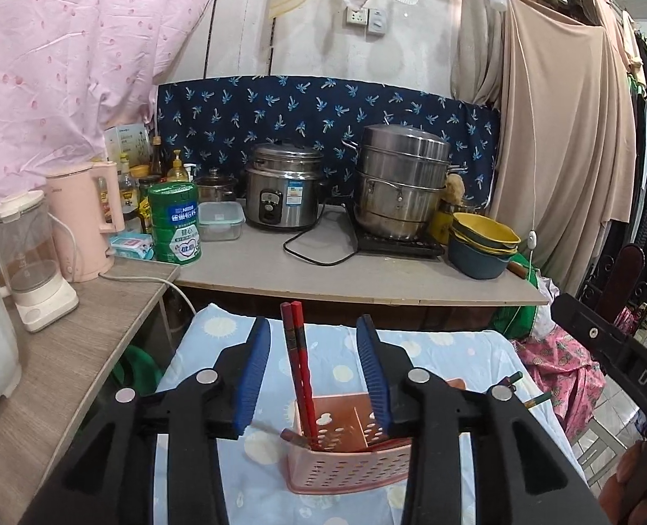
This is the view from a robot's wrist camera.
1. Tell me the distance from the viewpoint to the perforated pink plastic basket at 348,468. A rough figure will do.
About 8 inches from the camera.
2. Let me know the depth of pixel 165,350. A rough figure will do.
About 26 inches.
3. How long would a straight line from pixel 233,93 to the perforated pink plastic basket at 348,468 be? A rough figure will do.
Best guess: 45 inches.
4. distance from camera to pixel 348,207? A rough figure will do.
Estimated at 43 inches.
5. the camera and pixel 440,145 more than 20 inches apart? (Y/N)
Y
